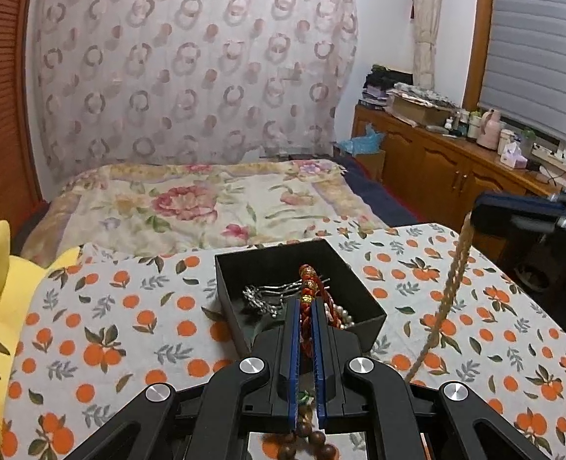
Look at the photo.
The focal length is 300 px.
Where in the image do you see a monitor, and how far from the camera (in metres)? monitor not visible
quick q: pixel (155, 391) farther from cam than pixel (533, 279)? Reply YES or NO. NO
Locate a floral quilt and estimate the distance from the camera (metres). (208, 201), 1.139 meters
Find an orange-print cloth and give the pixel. (120, 329)
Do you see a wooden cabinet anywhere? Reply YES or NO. YES
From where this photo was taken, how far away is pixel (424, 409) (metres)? about 0.062 meters
